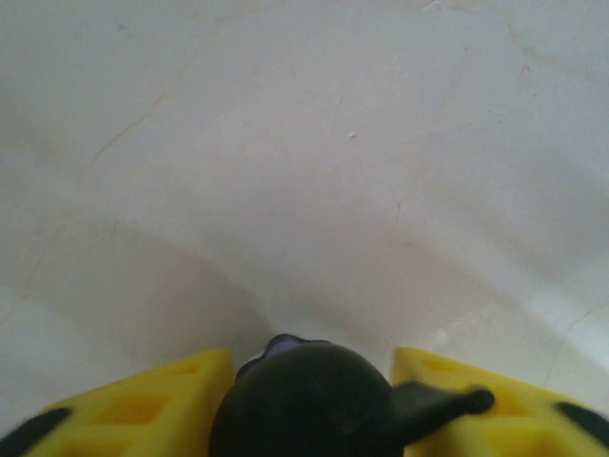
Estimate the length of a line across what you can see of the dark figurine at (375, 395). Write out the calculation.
Physical size ≈ 5.0 cm
Opposite edges: (226, 395), (493, 395)
Apparent size = 493 − 226 = 267 px
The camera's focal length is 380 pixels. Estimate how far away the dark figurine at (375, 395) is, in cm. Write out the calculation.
Distance = focal length × physical size / apparent size = 380 × 5.0 / 267 = 7.1 cm
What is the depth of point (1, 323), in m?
0.10
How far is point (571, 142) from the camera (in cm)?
12.0
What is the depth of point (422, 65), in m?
0.11
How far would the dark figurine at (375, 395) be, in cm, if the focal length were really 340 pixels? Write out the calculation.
Distance = focal length × physical size / apparent size = 340 × 5.0 / 267 = 6.4 cm
